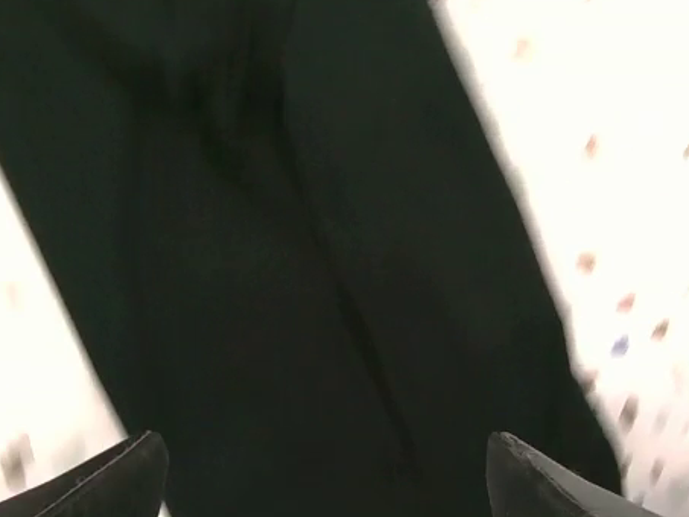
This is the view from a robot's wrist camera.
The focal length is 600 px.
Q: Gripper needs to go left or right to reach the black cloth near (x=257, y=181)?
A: Left!
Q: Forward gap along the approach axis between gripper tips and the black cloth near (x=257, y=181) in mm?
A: About 175 mm, forward only.
